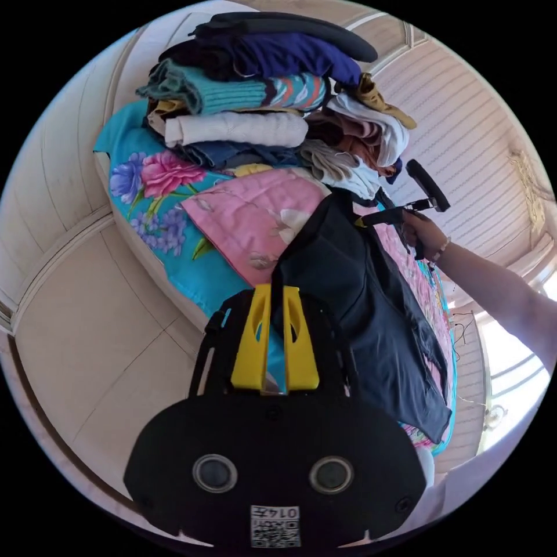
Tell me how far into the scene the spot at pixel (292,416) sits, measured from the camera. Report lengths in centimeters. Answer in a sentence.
The spot at pixel (292,416) sits about 4.4 cm away.

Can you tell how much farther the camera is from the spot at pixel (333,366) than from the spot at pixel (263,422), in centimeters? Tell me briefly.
by 2.3 cm

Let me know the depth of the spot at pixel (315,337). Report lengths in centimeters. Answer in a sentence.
That's 7.9 cm.

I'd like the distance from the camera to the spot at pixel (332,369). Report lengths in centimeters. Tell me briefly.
Approximately 6.4 cm.

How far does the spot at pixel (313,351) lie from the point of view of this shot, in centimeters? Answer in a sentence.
It's about 7.3 cm away.

